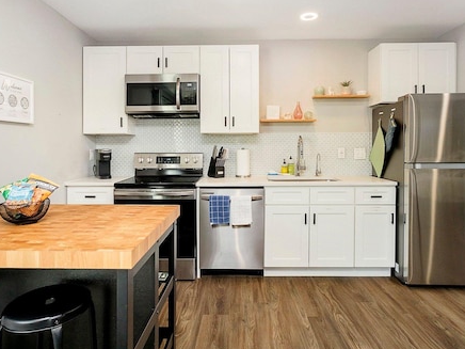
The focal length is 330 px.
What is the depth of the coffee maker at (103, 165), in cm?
350.6
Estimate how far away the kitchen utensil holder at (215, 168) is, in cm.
358.4
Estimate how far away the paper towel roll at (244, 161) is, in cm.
359.4
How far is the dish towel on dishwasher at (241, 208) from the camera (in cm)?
310.7
